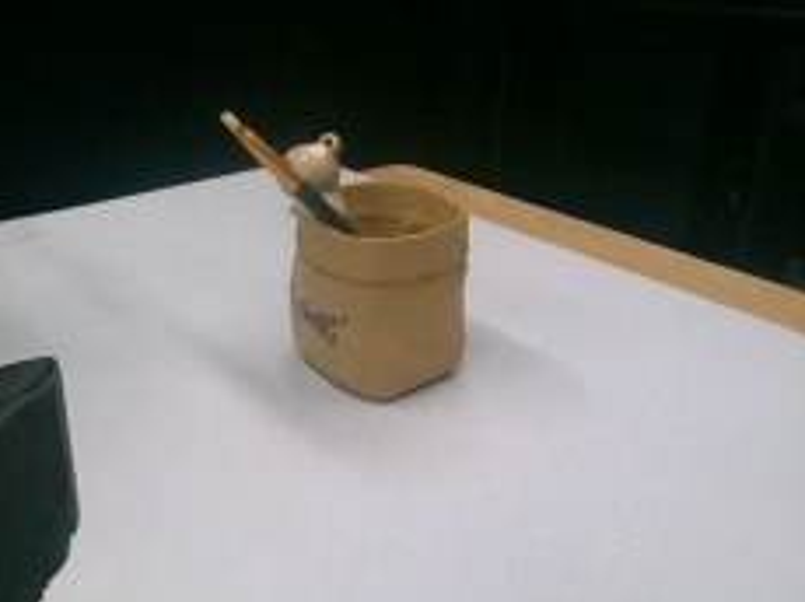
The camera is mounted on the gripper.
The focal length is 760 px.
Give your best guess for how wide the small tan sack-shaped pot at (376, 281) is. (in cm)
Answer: 7.6 centimeters
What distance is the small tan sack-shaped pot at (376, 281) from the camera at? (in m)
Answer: 0.308 meters
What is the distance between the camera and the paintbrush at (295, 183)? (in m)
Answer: 0.318 meters
